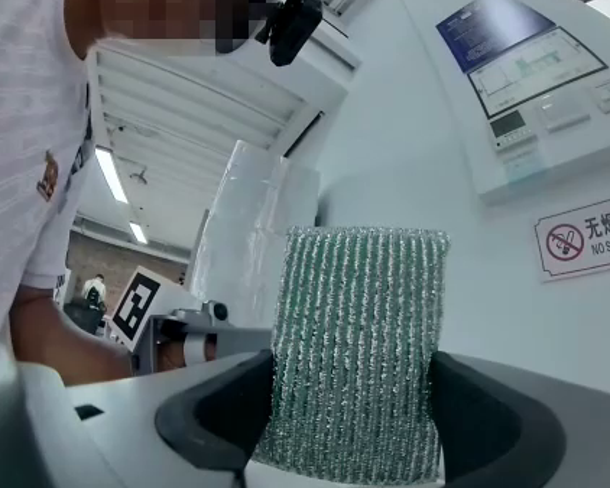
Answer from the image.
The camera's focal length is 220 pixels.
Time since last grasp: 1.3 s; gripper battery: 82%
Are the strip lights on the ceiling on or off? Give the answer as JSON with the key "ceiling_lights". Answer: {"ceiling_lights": "on"}
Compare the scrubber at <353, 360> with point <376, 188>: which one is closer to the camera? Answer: the scrubber at <353, 360>
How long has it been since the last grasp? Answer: It has been 1.3 s since the last grasp.
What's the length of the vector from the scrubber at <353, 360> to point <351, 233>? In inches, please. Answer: 2.3 inches
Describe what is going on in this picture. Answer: A gripper with dark pads is holding a green and silver striped scrubbing sponge upright in front of the camera. A person in a white shirt stands close by on the left, and a pale wall with a no-smoking sign and a mounted panel is on the right. Ceiling lights and another person can be seen in the background.
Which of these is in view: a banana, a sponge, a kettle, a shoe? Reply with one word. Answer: Sponge
